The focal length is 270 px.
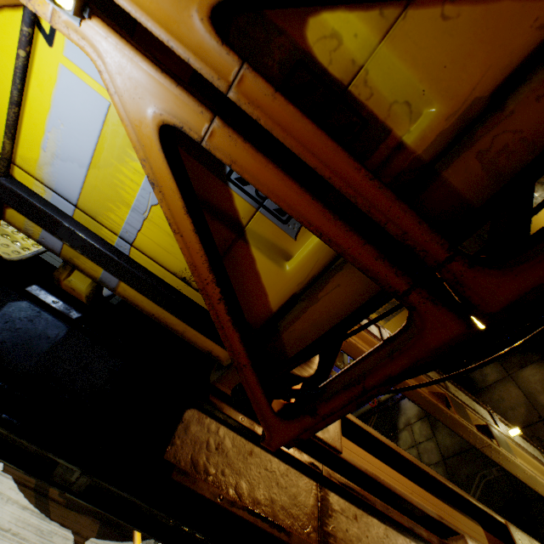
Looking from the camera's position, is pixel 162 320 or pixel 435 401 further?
pixel 435 401

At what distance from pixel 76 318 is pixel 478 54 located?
7.57ft

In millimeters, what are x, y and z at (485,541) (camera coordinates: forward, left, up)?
(2926, -2299, -2894)

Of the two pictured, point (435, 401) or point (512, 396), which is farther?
point (512, 396)

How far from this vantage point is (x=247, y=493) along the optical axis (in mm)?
1734

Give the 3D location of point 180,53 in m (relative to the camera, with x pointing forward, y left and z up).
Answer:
(0.75, 0.25, 0.60)

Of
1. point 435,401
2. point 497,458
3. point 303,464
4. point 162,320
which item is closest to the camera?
point 162,320

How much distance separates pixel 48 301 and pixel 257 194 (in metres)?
1.62

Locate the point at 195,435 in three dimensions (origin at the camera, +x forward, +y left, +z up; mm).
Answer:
(1782, 504, -1072)

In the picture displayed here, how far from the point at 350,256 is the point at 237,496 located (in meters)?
1.70

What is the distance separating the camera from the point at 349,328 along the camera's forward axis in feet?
3.64

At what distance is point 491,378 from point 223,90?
11.5 m

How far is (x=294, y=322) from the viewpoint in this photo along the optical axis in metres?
1.29

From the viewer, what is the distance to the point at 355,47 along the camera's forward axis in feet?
2.63

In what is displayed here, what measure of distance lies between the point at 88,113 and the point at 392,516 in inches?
130

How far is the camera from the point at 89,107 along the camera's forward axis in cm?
100

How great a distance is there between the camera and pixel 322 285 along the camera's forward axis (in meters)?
1.18

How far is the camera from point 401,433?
10242 millimetres

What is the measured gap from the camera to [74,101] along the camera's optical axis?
100 centimetres

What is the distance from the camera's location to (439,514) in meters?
2.54

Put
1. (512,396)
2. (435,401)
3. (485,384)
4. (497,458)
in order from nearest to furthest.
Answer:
(435,401)
(497,458)
(512,396)
(485,384)

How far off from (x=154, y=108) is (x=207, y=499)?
1.91 metres

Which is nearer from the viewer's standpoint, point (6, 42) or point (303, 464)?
point (6, 42)
